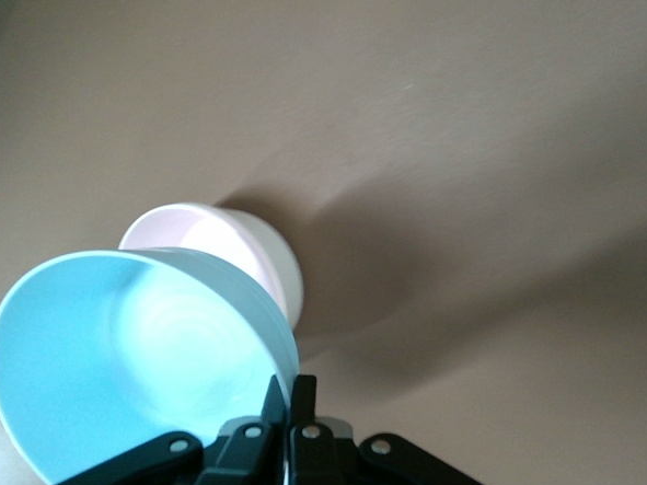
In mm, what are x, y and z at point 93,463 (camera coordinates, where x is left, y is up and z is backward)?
(94, -90, -170)

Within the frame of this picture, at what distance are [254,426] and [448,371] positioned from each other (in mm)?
158

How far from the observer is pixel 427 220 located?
0.233 metres

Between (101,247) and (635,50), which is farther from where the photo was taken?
(101,247)

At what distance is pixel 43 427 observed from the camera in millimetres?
164

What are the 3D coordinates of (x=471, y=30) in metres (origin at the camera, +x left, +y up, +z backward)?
(-0.072, 0.104, -0.206)

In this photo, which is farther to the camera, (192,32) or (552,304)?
(192,32)

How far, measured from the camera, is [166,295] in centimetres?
18.4

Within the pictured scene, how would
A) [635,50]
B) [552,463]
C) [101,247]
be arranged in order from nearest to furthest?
1. [635,50]
2. [552,463]
3. [101,247]

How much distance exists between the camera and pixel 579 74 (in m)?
0.192

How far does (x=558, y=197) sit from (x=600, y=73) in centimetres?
5.7

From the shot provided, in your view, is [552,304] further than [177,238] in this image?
No

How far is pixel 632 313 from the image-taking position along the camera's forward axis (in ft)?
0.660

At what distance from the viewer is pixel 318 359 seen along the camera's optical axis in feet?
0.922

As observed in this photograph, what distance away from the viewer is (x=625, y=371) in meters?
0.207

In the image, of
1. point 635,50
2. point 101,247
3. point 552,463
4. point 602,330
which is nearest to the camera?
point 635,50

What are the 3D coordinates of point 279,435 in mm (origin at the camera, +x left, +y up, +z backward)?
(13, -57, -124)

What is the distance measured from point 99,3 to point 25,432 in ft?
0.926

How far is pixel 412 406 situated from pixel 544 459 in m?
0.076

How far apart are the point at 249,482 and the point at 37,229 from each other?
1.246 feet

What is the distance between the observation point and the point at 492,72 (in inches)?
8.12

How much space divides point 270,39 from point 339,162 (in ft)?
0.275

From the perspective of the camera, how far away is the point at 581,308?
210 mm
